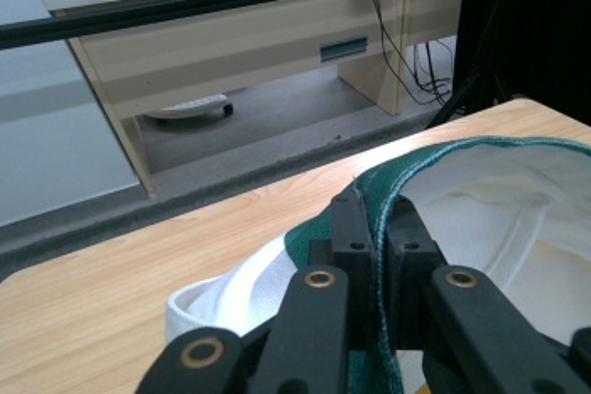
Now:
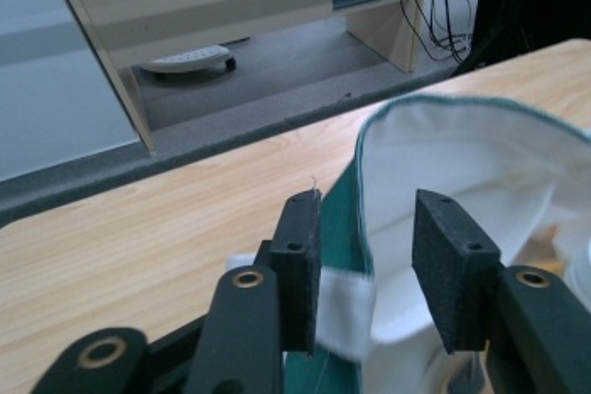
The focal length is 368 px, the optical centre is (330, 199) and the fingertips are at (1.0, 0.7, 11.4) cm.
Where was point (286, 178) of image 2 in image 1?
[254, 229]
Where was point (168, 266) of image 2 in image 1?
[146, 309]
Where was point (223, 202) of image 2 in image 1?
[198, 252]
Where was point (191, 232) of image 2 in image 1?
[168, 279]
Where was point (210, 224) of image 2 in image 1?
[185, 271]
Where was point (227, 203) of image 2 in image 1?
[201, 253]
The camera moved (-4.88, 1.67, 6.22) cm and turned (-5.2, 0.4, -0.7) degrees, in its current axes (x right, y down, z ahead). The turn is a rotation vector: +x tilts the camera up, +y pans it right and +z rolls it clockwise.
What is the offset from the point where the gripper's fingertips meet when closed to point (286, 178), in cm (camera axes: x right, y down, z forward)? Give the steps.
Same point in image 1: (254, 229)
Lens distortion: small
Without the rotation = (254, 229) rotated by (5.2, -0.4, 0.7) degrees = (251, 195)
Shift in x = 251 - 286 = -35 px
Pixels from centre = 251 - 330 = -79 px
Depth = (focal length · move right - pixels from centre · move ahead) / shift = (368 · (-4.88) - (-79) · 6.22) / (-35) = (-1795.84 - (-491.38)) / (-35) = -1304.46 / (-35) = 37.3 cm
Right of the camera = (x - centre x) · depth / focal length = (286 - 330) · 37.3 / 368 = -4.5 cm
Down from the camera = (y - centre y) · depth / focal length = (178 - 199) · 37.3 / 368 = -2.1 cm
Offset = (right, down, depth) - fingertips = (-4.5, -2.1, 37.3) - (1.0, 0.7, 11.4) = (-5.5, -2.8, 25.9) cm
Is that point where the fingertips would close? no
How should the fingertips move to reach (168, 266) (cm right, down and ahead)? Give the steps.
Same point in image 1: (146, 309)
Lens distortion: small
Without the rotation = (146, 309) rotated by (5.2, -0.4, 0.7) degrees = (146, 272)
Shift in x = 146 - 168 = -22 px
Pixels from centre = 146 - 330 = -184 px
Depth = (focal length · move right - pixels from centre · move ahead) / shift = (368 · (-4.88) - (-184) · 6.22) / (-22) = (-1795.84 - (-1144.48)) / (-22) = -651.36 / (-22) = 29.6 cm
Right of the camera = (x - centre x) · depth / focal length = (168 - 330) · 29.6 / 368 = -13.0 cm
Down from the camera = (y - centre y) · depth / focal length = (266 - 199) · 29.6 / 368 = 5.4 cm
Offset = (right, down, depth) - fingertips = (-13.0, 5.4, 29.6) - (1.0, 0.7, 11.4) = (-14.0, 4.7, 18.2) cm
Is that point where the fingertips would close? no
